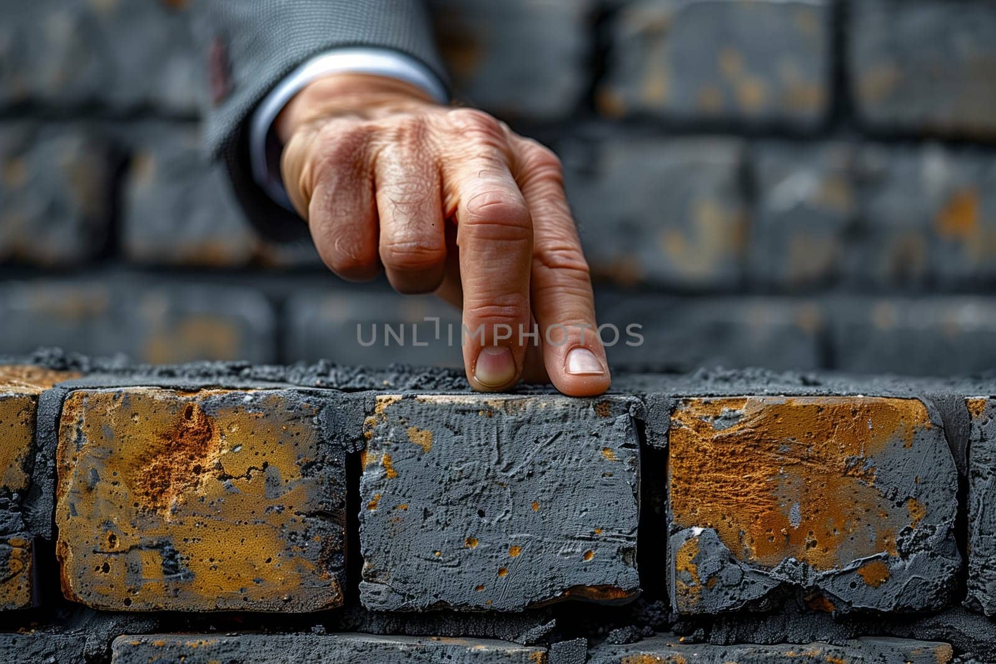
The true width of the white shirt cuff is 8.1 cm.
The weathered brick at pixel 810,504 measures 9.2 cm across.
A string stretched from the orange rust-colored brick at pixel 189,502 to the white shirt cuff at pixel 311,73 would measure 20.3 cm.
The orange rust-colored brick at pixel 189,502 is roughly 8.7 cm across.
The camera is separated from the orange rust-colored brick at pixel 189,502 by 32.6 cm.
